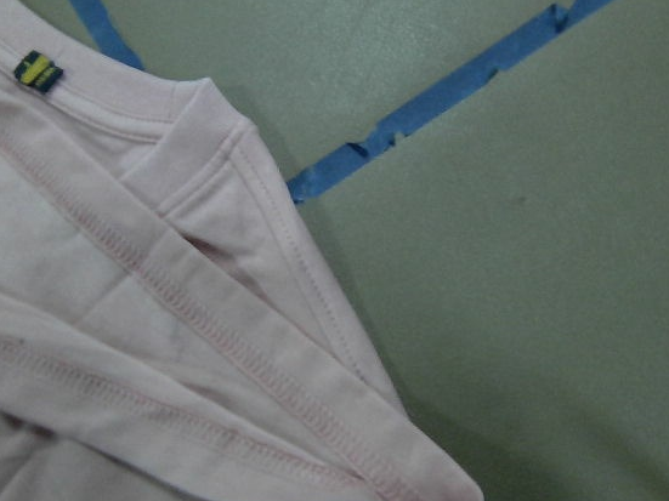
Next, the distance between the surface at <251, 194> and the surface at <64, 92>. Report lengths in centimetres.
Looks like 8.1 centimetres.
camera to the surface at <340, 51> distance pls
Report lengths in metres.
Maybe 0.192 metres.
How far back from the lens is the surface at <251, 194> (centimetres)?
Roughly 18.3 centimetres from the viewpoint.
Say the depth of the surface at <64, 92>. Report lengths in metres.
About 0.202 metres from the camera.
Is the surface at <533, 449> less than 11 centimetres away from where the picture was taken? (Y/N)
N
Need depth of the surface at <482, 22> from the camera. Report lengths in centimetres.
18.7 centimetres.
